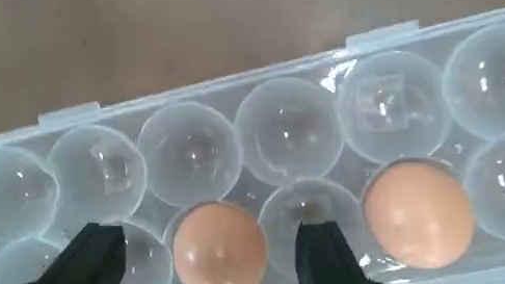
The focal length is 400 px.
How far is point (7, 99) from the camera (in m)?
0.22
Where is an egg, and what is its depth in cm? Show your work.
Position in the image: (417, 209)
Edge pixels: (377, 239), (462, 190)
Apparent size = √((462 - 377)² + (239 - 190)²) = 98 px
True size ≈ 4.0 cm
Depth = focal length · true size / apparent size = 400 · 4.0 / 98 = 16.3 cm
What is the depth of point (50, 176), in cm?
20.2
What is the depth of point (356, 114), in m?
0.19
